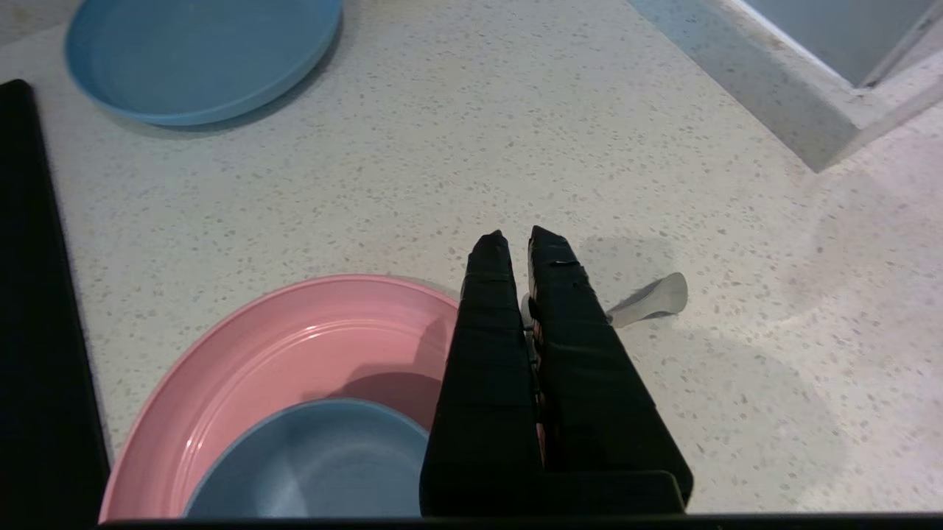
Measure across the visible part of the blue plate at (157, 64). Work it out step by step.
Physical size ≈ 18.1 cm
Edges: (66, 64), (320, 64)
Apparent size = 320 - 66 = 254 px
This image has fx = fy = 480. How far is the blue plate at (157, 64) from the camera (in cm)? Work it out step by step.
Depth = focal length · physical size / apparent size = 480 · 18.1 / 254 = 34.2 cm
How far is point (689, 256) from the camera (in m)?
0.271
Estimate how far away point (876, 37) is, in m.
0.242
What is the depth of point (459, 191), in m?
0.302
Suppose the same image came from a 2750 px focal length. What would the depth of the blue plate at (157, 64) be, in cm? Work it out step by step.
Depth = focal length · physical size / apparent size = 2750 · 18.1 / 254 = 196.0 cm
